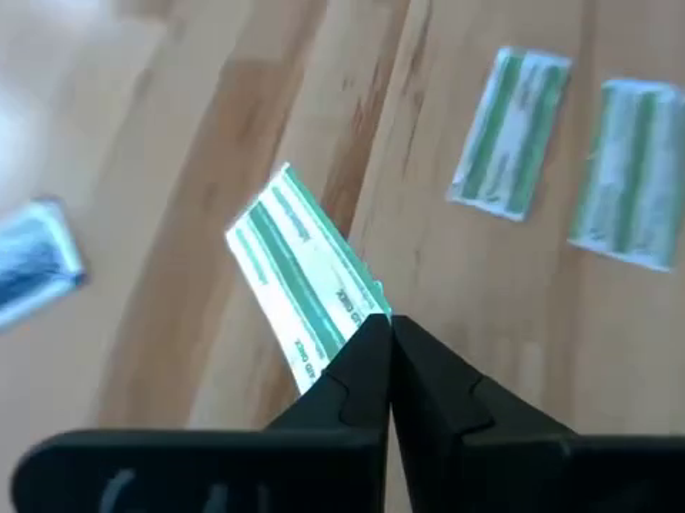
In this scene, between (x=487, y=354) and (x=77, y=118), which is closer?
(x=487, y=354)

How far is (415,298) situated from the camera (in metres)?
0.19

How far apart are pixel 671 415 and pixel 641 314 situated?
0.126ft

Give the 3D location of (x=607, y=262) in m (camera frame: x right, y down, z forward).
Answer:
(0.110, 0.003, 0.188)

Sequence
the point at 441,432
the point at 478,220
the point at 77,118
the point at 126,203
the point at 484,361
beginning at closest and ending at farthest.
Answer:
the point at 441,432
the point at 484,361
the point at 478,220
the point at 126,203
the point at 77,118

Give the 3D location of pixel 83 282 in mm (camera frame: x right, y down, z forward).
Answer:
(-117, 12, 211)

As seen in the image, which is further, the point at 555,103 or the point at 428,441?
the point at 555,103

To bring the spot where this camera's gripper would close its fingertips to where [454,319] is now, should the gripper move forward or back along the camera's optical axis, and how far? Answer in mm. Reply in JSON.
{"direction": "forward", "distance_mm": 78}

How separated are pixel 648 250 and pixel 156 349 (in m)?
0.21

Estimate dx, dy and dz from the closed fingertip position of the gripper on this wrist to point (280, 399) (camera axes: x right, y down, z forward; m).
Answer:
(-0.037, 0.037, 0.074)

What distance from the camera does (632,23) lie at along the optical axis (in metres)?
0.23

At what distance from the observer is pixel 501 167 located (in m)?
0.21

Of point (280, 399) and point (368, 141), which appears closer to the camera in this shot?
point (280, 399)

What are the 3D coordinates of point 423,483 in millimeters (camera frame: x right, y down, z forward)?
(13, 38, 76)

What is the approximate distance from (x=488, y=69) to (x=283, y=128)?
106 mm

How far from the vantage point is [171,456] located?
34mm

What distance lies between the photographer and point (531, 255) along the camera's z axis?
192mm

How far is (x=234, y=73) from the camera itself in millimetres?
244

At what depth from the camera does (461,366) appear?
0.256 ft

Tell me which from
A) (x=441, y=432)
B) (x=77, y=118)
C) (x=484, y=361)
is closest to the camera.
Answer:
(x=441, y=432)

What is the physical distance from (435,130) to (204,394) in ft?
0.51

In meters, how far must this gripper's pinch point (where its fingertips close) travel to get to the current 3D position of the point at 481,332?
0.09

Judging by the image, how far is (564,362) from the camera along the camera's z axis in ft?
0.58

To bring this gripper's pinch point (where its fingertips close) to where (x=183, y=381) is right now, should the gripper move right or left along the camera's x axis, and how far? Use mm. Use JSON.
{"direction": "left", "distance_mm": 78}

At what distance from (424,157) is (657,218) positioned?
0.336ft

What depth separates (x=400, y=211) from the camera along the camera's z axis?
206mm

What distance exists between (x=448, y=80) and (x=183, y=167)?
0.449 ft
